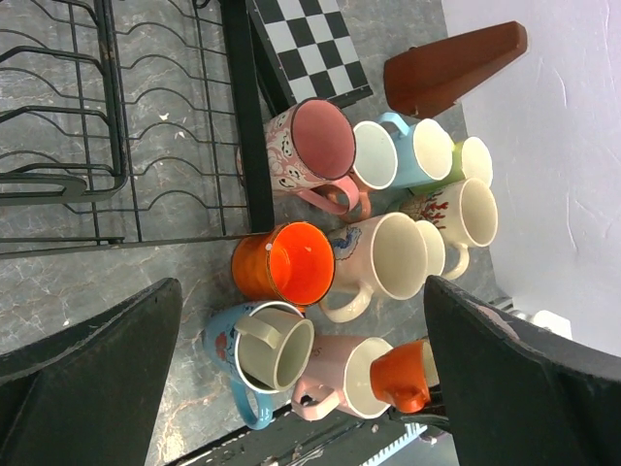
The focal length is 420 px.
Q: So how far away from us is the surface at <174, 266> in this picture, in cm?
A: Depth: 43.6 cm.
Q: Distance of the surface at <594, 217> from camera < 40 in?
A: Yes
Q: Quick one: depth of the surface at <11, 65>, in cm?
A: I'd say 34.8 cm.
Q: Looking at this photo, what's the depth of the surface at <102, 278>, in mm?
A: Approximately 393 mm.
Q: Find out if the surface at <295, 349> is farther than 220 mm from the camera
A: Yes
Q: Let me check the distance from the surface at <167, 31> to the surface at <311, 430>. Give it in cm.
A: I get 48.8 cm.
